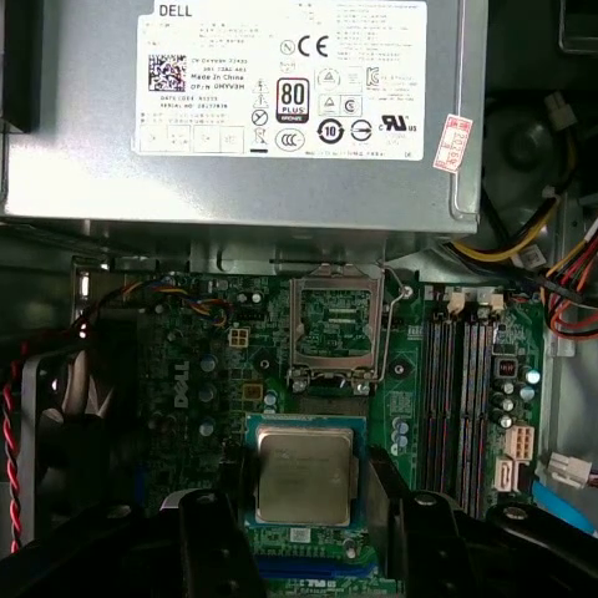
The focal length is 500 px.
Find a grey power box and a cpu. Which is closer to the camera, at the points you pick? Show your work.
Grey power box: at (238, 125), depth ≈ 13.3 cm
Cpu: at (305, 470), depth ≈ 15.7 cm
Depths: 13.3 < 15.7
Closer to the camera: grey power box
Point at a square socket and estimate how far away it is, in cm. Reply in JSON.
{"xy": [334, 323], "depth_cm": 27.4}
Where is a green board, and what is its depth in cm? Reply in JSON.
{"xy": [202, 375], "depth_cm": 27.7}
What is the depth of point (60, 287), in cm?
21.8
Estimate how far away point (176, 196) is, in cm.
13.4
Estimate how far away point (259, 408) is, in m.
0.275
